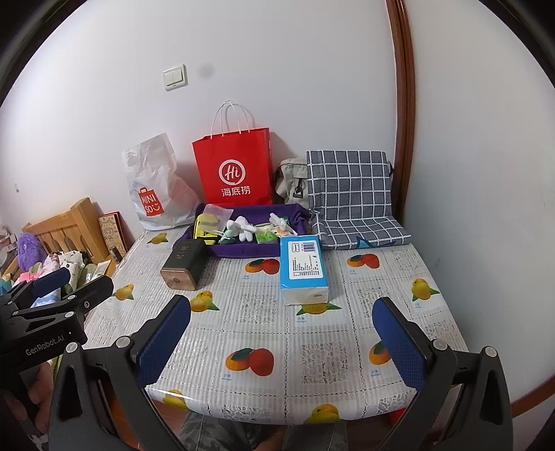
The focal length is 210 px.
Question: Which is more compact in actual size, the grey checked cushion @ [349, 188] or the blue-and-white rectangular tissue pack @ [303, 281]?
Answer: blue-and-white rectangular tissue pack

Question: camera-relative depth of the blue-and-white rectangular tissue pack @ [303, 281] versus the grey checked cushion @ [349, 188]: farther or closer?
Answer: closer

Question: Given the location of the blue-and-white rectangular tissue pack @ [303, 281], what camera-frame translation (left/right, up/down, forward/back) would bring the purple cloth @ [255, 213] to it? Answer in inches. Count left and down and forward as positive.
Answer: [-5.0, 6.1, -11.8]

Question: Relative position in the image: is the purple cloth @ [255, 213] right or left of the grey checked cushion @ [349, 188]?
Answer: left

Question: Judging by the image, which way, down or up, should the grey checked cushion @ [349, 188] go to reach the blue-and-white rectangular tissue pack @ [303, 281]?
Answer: down

